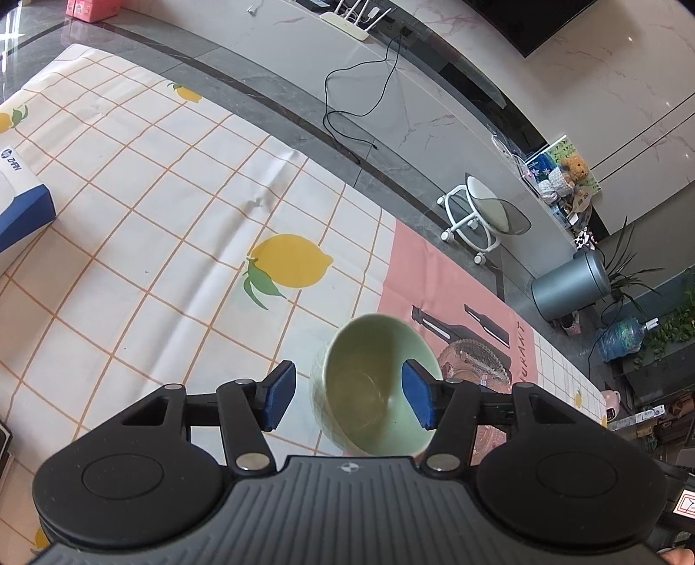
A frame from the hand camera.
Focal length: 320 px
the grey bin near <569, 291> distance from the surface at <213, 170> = 1.601 m
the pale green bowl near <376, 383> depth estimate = 0.228 m
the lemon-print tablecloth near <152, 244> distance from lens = 0.195 m
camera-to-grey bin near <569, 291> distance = 1.313 m
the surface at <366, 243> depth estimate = 0.310 m
